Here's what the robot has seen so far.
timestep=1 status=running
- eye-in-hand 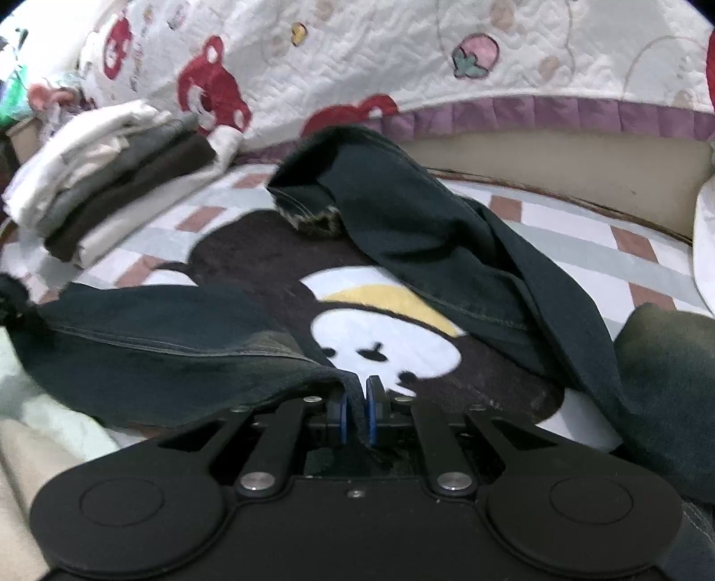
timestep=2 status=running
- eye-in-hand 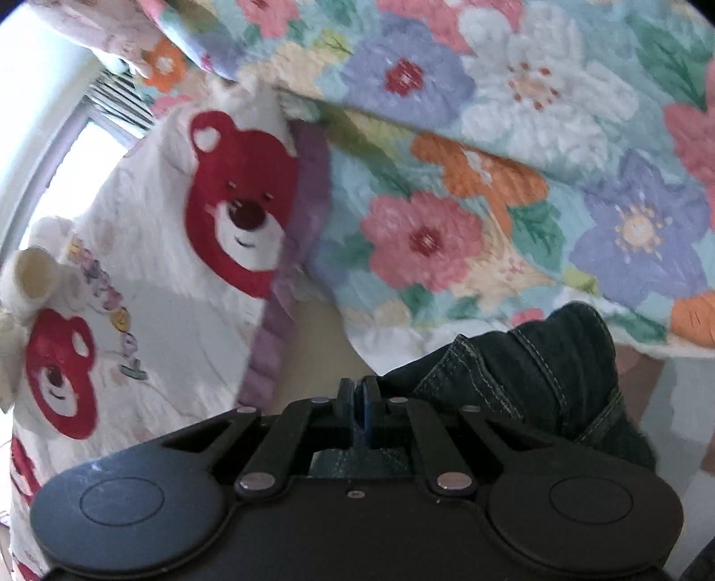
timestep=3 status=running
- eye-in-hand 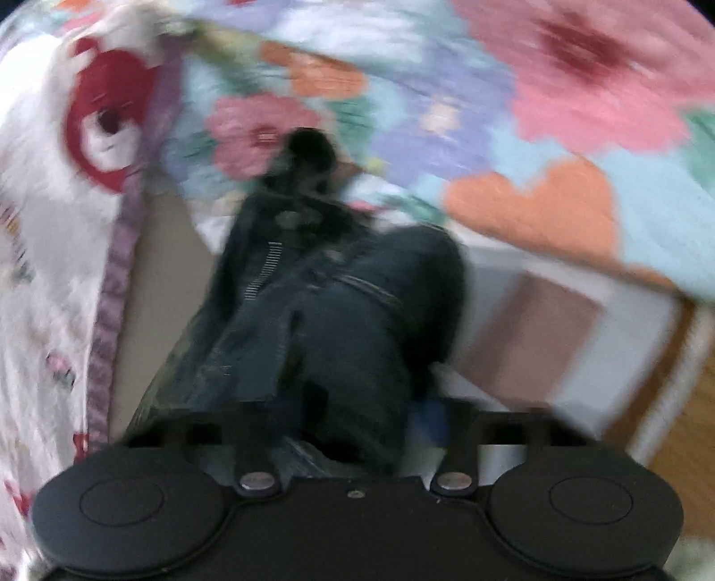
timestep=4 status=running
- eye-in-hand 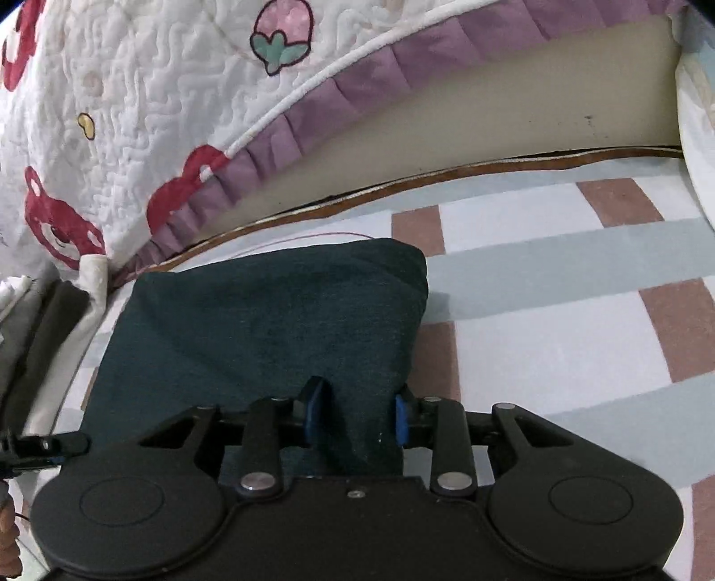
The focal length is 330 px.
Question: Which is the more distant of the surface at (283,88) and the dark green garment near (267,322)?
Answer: The surface at (283,88).

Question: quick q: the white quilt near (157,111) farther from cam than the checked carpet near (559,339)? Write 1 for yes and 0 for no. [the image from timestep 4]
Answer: 1

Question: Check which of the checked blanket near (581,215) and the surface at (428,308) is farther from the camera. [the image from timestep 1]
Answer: The checked blanket near (581,215).

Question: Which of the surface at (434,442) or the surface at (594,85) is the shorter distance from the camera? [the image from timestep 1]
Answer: The surface at (434,442).

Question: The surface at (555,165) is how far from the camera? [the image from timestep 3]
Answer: Approx. 0.140 m.

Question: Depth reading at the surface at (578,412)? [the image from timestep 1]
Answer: Approx. 0.192 m.

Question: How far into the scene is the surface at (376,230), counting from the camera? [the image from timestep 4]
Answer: Approx. 0.290 m.

